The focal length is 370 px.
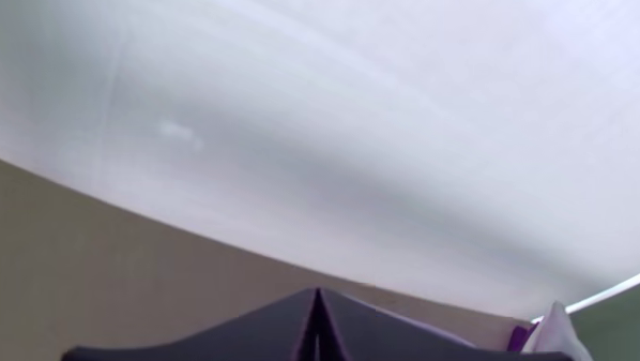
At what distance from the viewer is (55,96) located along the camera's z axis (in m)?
0.276

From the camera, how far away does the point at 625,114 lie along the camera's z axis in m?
0.289

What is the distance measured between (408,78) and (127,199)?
339 millimetres

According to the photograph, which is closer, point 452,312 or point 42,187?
point 42,187

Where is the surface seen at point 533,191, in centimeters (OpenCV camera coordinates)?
(26.5, 1.0, 40.5)

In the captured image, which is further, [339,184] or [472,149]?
[339,184]

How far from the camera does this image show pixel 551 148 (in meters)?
0.340

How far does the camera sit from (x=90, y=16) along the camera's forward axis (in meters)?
0.221

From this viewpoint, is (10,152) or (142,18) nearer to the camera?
(142,18)

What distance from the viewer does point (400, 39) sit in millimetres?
253

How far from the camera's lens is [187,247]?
0.363m

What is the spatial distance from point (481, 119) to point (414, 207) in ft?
0.485

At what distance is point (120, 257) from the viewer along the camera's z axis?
316 millimetres

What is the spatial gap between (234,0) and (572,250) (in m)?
0.656

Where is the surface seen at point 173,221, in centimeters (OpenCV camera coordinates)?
(-18.3, 4.9, 43.5)

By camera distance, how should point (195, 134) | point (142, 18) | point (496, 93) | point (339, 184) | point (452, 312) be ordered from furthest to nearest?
point (452, 312)
point (339, 184)
point (195, 134)
point (496, 93)
point (142, 18)

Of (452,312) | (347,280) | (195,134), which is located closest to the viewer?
(195,134)

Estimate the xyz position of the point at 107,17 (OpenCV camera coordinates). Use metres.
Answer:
(-0.158, -0.124, 0.224)

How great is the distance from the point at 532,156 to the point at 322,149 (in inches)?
8.97

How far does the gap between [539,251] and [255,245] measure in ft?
1.530

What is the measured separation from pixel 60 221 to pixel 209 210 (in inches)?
6.98

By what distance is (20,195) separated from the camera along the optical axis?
0.280 meters

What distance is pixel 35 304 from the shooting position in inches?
9.58
